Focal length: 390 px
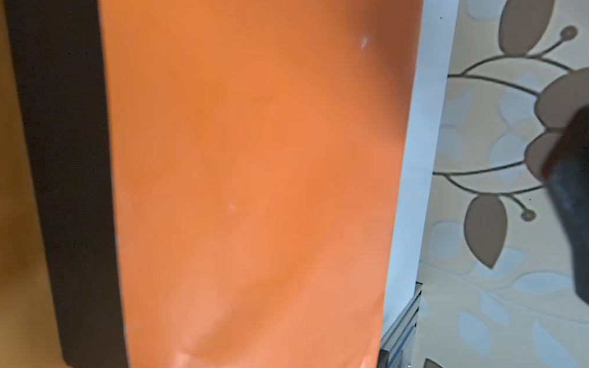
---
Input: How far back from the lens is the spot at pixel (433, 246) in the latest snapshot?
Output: about 732 mm
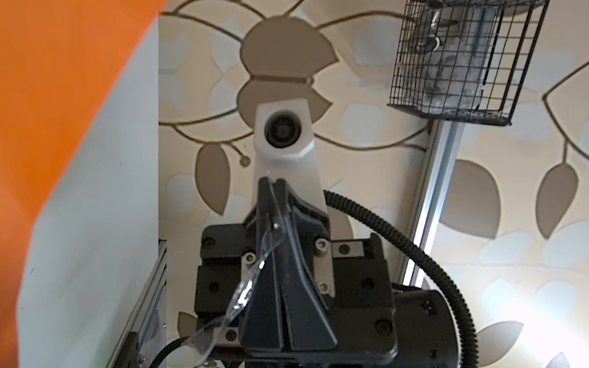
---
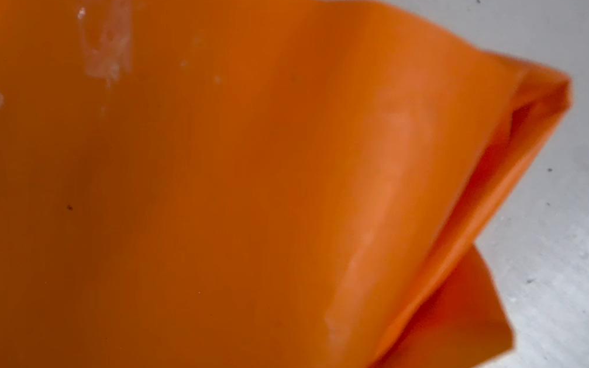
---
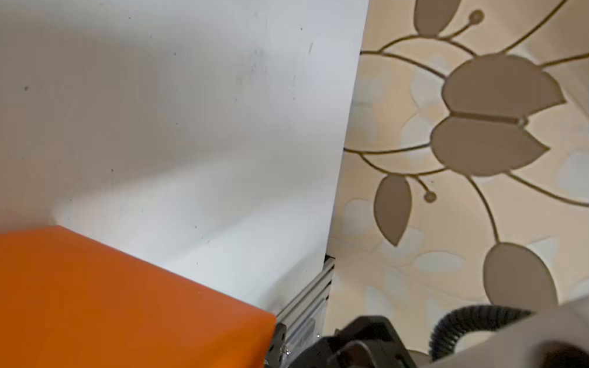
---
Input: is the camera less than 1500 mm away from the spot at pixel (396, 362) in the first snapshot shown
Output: yes
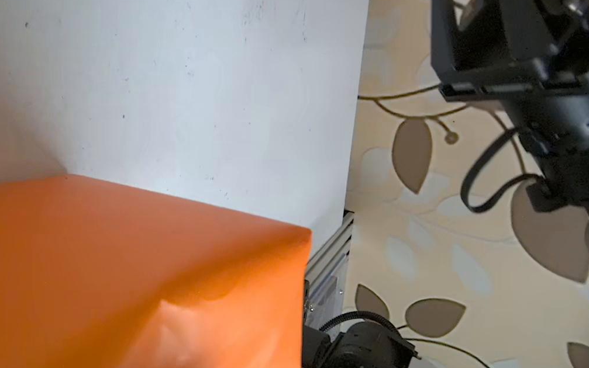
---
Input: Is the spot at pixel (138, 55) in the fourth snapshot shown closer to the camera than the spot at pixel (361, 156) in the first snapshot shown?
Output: no
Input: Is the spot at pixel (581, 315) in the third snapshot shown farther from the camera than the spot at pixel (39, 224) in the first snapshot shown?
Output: yes
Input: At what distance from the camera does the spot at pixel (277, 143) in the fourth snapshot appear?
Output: about 418 mm
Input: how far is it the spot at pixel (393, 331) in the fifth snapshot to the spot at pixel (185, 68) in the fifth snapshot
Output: about 361 mm
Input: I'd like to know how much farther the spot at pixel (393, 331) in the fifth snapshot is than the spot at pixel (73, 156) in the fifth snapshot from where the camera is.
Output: about 281 mm
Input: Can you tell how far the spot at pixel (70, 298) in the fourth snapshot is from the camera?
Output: about 120 mm
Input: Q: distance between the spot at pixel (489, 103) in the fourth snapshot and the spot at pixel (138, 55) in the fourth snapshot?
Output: about 515 mm
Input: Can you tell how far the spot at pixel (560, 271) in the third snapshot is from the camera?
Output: about 153 mm
